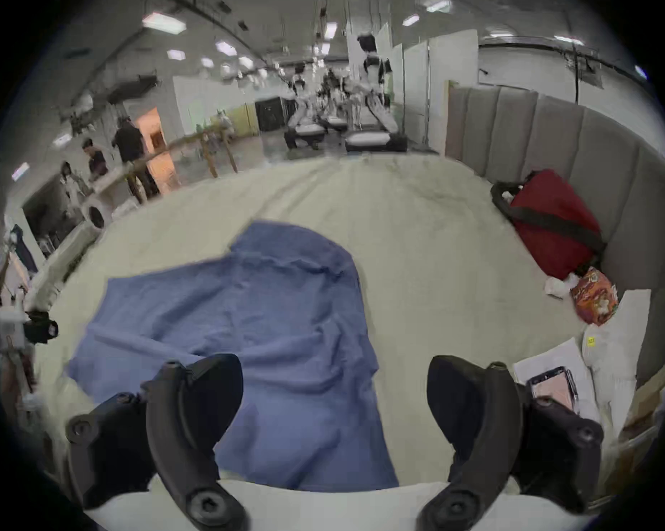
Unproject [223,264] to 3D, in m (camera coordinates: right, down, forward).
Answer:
(-0.180, -0.002, 0.307)

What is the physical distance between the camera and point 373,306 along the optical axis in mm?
247

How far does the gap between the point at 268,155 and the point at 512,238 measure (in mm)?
3909

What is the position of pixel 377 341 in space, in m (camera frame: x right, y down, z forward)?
(0.050, 0.084, 0.213)

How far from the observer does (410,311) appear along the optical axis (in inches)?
9.23

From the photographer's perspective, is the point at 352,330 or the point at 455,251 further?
the point at 455,251

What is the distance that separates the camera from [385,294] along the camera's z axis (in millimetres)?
258

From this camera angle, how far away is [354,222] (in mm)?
385

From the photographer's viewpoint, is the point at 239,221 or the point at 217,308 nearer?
the point at 217,308

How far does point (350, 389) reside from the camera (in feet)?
0.576

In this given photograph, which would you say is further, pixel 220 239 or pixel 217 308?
pixel 220 239

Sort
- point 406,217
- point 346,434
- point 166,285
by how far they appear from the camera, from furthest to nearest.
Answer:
point 406,217 > point 166,285 > point 346,434

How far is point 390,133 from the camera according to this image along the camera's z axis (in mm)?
1877

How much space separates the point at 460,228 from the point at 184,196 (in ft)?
3.299

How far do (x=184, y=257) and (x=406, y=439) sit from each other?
0.485 metres

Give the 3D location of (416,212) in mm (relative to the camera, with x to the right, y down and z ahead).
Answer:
(176, -113, 398)

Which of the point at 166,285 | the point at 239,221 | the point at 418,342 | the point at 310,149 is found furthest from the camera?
the point at 310,149

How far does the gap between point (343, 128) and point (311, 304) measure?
4616 millimetres

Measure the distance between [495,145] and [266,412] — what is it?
2.682 feet

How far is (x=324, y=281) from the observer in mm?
271

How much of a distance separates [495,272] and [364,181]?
419mm

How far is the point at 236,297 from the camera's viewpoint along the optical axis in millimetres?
264

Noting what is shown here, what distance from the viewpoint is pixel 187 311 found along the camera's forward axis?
25.3 cm
